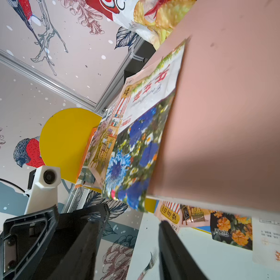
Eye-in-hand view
- How far must the jaws travel forward to reach the level of the blue-flower seed bag located at <133, 154>?
- 6 cm.
- In the hand cam, gripper up or down to aim squarely at the blue-flower seed bag located at <133, 154>?
- Up.
